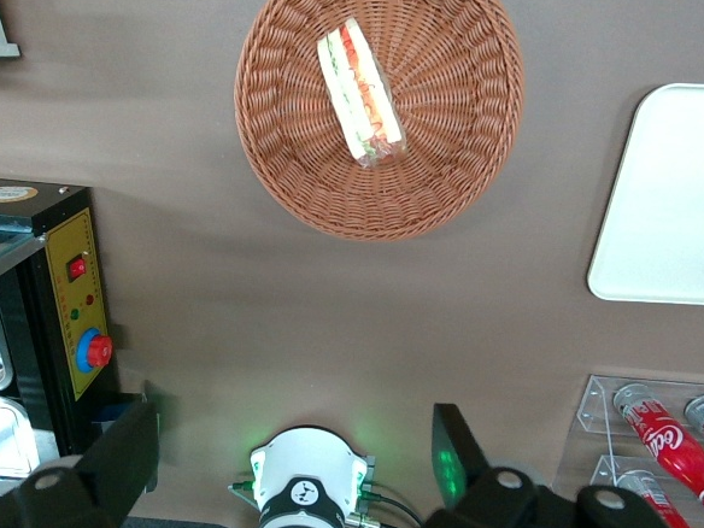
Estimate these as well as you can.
Compute the displacement from the fingertips to the basket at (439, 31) in the end-effector frame. (in centimeters) A rough figure will do. Write numbers in words. Right twelve centimetres, then up twenty-three centimetres, then forward thirty-six centimetres.
